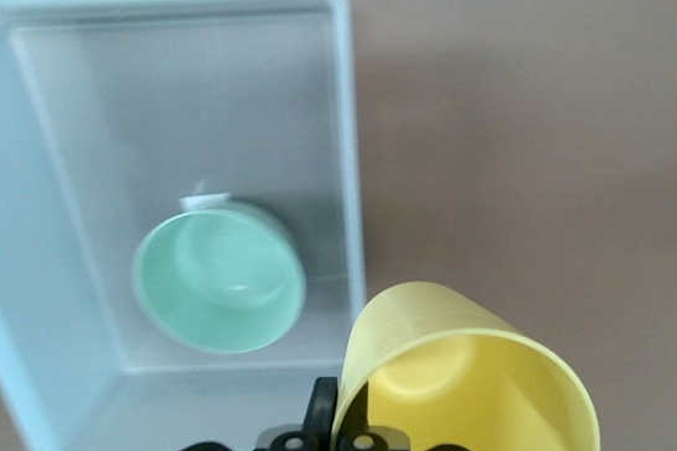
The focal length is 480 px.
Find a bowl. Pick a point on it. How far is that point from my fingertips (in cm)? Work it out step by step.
Where the fingertips would meet: pixel (340, 405), depth ≈ 16.4 cm
Bowl: pixel (219, 278), depth ≈ 39.7 cm
Forward = object depth − fingertip depth = 39.7 − 16.4 = 23.3 cm
Right of the fingertips ≈ -11.5 cm
Down from the fingertips ≈ -1.7 cm
Distance = √(forward² + right² + down²) = √(23.3² + (-11.5)² + (-1.7)²) = 26.0 cm
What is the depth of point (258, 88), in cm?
33.3
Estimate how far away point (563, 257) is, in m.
0.400
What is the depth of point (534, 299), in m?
0.418
